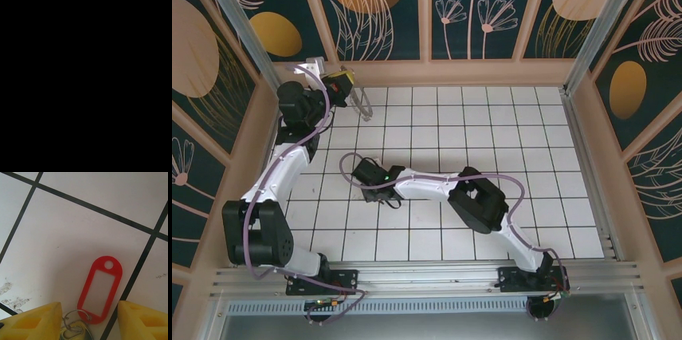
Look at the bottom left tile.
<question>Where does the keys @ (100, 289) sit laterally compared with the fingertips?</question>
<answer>Approximately 8 mm to the right.</answer>
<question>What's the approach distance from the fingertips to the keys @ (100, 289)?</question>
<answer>The keys @ (100, 289): 9 mm.</answer>
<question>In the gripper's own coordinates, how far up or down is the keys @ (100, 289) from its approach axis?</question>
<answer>The keys @ (100, 289) is 8 mm up.</answer>
